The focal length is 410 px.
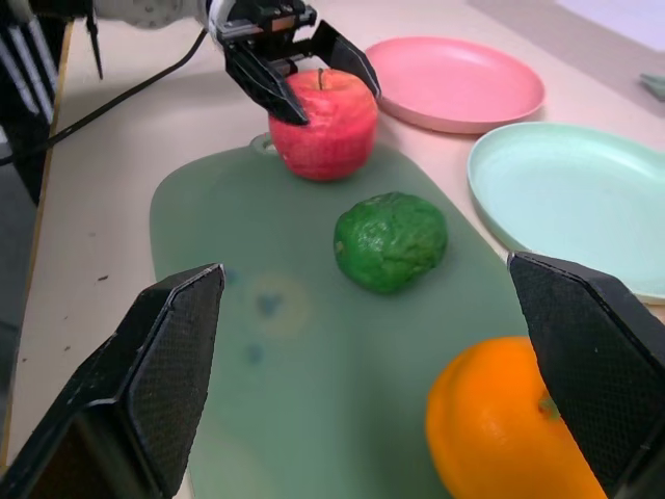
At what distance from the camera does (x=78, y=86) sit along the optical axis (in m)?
0.40

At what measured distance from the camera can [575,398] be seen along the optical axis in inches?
2.96

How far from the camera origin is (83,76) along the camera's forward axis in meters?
0.41

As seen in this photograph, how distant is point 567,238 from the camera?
11.56 inches

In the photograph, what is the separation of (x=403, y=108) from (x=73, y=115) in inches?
11.69

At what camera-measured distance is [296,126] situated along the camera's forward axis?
27.1 centimetres

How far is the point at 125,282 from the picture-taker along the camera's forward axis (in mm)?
247

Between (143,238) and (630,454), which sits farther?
(143,238)

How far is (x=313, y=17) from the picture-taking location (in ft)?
1.00

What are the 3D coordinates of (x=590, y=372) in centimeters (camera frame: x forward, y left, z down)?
(7.0, -4.6, 2.2)

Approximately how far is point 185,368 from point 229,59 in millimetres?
263

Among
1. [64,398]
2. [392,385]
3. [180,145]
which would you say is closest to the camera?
[64,398]

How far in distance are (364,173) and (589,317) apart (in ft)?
0.88

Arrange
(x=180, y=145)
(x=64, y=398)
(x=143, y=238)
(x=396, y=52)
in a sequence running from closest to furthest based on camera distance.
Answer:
(x=64, y=398), (x=143, y=238), (x=180, y=145), (x=396, y=52)

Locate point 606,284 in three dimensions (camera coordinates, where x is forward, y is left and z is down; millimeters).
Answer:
(72, -49, 6)

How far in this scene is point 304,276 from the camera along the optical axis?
0.26 m

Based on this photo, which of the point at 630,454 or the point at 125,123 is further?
the point at 125,123

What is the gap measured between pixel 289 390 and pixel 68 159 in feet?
0.86

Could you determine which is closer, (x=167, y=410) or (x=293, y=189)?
(x=167, y=410)

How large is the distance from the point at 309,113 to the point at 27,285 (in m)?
0.20

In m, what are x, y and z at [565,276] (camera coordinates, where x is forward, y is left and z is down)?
(0.078, -0.045, 0.005)

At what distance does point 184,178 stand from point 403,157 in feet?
0.59

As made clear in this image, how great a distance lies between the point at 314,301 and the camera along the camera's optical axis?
0.24 m
